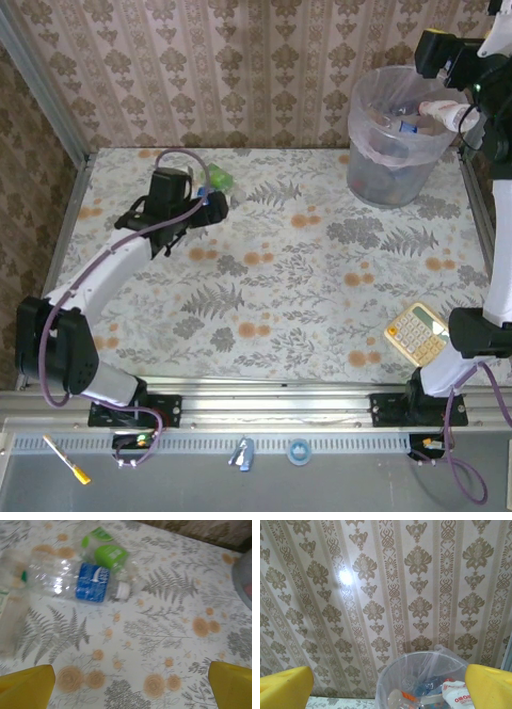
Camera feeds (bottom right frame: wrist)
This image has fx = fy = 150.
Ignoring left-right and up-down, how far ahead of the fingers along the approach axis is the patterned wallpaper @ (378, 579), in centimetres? Close to 35.8 cm.
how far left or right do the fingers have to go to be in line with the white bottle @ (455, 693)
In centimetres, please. Close to 16.0 cm to the right.
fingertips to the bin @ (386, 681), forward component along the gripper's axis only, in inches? 9.6 in forward.
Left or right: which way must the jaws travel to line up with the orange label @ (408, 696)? I'd say right.
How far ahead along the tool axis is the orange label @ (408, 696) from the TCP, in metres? 0.226 m forward.
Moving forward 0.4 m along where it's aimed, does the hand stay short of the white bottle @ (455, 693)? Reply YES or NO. NO
